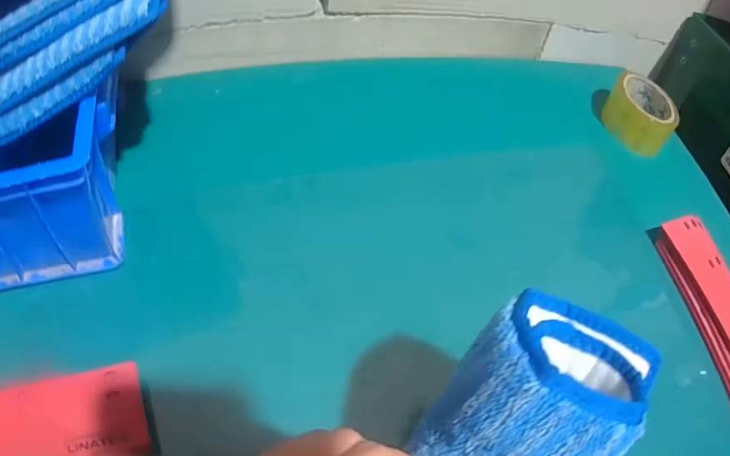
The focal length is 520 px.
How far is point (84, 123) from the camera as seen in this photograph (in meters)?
0.308

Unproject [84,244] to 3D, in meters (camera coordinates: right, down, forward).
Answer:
(-0.218, 0.009, 0.359)

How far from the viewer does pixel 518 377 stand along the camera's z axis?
0.186 metres

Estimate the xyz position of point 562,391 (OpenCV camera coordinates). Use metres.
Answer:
(0.075, 0.060, 0.176)

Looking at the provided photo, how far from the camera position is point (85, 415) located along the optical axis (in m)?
0.293

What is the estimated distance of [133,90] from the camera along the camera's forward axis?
1.662 feet

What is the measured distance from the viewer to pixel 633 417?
177 mm

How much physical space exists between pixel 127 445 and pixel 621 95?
2.037 ft

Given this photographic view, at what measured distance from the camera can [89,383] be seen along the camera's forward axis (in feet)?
1.009

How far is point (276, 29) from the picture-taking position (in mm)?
533

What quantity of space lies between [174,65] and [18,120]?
0.778ft

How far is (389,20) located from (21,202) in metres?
0.437

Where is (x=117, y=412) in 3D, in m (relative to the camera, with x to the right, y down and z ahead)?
(-0.167, 0.122, 0.301)

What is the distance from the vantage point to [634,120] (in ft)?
1.793

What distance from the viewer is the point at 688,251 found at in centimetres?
45.4
